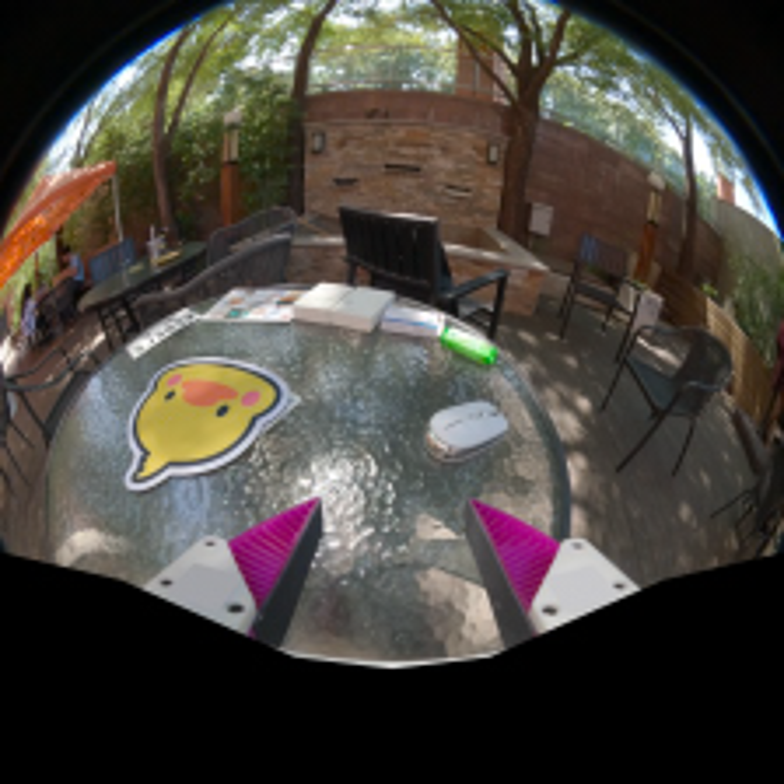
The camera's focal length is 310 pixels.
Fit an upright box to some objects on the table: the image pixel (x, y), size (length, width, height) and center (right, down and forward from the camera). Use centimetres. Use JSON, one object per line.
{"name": "white computer mouse", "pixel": [467, 428], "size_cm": [9.6, 5.6, 2.1], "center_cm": [8.4, 4.2, 32.9]}

